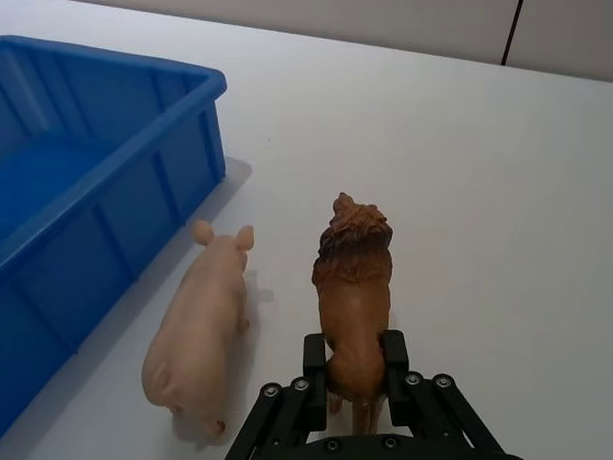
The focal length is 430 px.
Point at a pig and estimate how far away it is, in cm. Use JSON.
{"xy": [200, 312], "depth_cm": 16.9}
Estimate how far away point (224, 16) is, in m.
0.526
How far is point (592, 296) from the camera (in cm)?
24.6
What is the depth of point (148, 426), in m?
0.186
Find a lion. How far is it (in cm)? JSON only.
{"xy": [353, 289], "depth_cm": 16.5}
